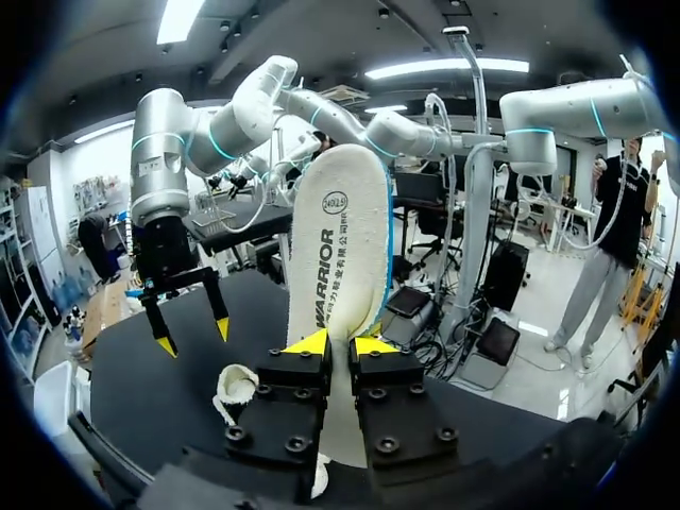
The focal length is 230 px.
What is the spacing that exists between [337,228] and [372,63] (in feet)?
16.652

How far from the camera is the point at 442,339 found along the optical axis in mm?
1152

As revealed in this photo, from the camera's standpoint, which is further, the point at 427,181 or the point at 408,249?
the point at 408,249

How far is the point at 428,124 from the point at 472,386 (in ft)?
4.151

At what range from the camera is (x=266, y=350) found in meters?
0.428

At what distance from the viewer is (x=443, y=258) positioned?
1.127 m

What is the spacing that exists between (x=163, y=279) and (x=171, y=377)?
0.918 feet

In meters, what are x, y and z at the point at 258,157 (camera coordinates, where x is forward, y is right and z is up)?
(1.340, -0.557, 0.616)

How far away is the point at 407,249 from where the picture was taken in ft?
8.771

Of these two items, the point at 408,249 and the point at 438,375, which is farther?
the point at 408,249

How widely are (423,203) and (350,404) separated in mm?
1742

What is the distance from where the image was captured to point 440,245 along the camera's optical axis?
2443 mm

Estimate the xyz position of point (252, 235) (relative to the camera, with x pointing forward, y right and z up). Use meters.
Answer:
(1.376, -0.582, 0.096)

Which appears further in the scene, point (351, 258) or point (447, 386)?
point (447, 386)

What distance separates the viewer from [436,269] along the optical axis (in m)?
2.254

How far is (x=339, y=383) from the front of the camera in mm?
99

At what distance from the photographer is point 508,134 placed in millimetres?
334

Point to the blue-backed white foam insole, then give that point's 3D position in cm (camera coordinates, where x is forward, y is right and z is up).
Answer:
(337,243), at (11.6, -0.3, 0.3)
